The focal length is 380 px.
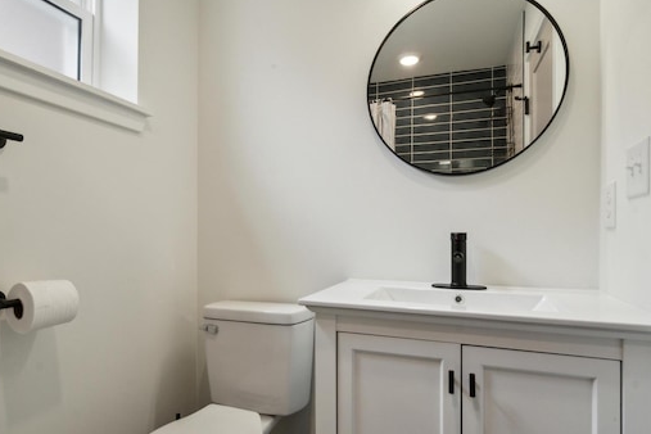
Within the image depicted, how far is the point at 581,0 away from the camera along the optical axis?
1.31m

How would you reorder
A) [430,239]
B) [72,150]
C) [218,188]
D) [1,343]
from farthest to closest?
1. [218,188]
2. [430,239]
3. [72,150]
4. [1,343]

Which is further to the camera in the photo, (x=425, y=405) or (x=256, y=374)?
(x=256, y=374)

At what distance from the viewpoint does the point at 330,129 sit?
62.4 inches

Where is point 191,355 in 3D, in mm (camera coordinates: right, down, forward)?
(-612, 634, 1685)

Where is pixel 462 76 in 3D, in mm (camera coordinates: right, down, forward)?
(495, -506, 1420)

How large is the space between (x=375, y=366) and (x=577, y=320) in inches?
19.4

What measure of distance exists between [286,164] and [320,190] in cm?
19

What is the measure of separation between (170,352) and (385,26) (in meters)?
1.59

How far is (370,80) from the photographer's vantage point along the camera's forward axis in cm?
153

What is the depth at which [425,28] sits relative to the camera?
1.47 m

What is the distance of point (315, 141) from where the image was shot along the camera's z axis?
63.1 inches

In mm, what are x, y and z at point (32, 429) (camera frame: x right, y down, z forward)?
(-826, 600, 1012)

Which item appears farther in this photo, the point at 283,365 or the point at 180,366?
the point at 180,366

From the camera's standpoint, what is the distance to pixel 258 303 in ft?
5.17

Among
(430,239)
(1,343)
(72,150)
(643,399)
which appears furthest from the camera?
(430,239)

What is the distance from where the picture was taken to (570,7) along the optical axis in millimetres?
1323

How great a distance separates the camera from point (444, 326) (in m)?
0.97

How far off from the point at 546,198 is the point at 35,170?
1.60m

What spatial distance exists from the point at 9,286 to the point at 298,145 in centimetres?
109

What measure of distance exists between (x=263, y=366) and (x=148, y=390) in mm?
491

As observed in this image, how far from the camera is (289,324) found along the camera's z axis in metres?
1.36

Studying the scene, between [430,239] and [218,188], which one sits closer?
[430,239]
